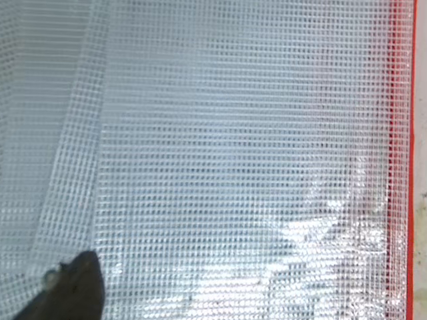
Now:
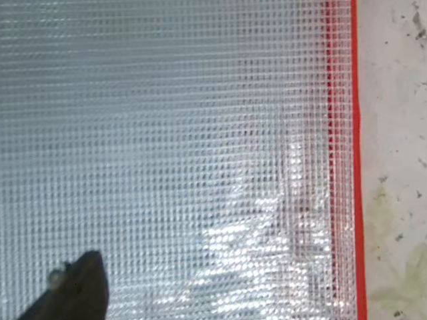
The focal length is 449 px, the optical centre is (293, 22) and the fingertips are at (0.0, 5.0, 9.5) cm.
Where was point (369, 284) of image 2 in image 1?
[415, 281]
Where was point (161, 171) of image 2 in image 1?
[253, 170]
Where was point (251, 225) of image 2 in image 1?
[322, 222]
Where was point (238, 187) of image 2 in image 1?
[314, 189]
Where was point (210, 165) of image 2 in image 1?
[293, 169]
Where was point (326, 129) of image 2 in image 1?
[387, 146]
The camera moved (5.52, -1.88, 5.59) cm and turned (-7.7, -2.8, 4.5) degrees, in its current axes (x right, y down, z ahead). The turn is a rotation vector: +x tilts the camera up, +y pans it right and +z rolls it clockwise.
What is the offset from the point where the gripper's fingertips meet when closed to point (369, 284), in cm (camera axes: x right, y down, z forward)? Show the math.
Same point in image 1: (415, 281)
Lens distortion: small
Corrected for the turn = (415, 281) rotated by (7.7, 2.8, -4.5) degrees = (447, 199)
Parallax in y = 199 - 284 = -85 px
Pixels from centre = 199 - 22 = 177 px
Depth = (focal length · move down - pixels from centre · move ahead) / parallax = (449 · (-1.88) - 177 · 5.59) / (-85) = (-844.12 - 989.43) / (-85) = -1833.55 / (-85) = 21.6 cm
Right of the camera ≈ 3.7 cm
Down from the camera ≈ 11.9 cm
From the fingertips = (right, down, depth) - fingertips = (3.7, 11.9, 21.6) - (0.0, 5.0, 9.5) = (3.7, 6.9, 12.1) cm
Is that point where the fingertips would close? no
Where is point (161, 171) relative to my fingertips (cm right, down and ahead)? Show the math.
Same point in image 1: (253, 170)
Lens distortion: small
Corrected for the turn = (253, 170) rotated by (7.7, 2.8, -4.5) degrees = (285, 107)
Parallax in x = 285 - 161 = 124 px
Pixels from centre = 285 - 293 = -8 px
Depth = (focal length · move right - pixels from centre · move ahead) / parallax = (449 · 5.52 - (-8) · 5.59) / 124 = (2478.48 - (-44.72)) / 124 = 2523.2 / 124 = 20.3 cm
Right of the camera ≈ -6.0 cm
Down from the camera ≈ 6.3 cm
From the fingertips = (right, down, depth) - fingertips = (-6.0, 6.3, 20.3) - (0.0, 5.0, 9.5) = (-6.0, 1.3, 10.8) cm
Is that point where the fingertips would close? no
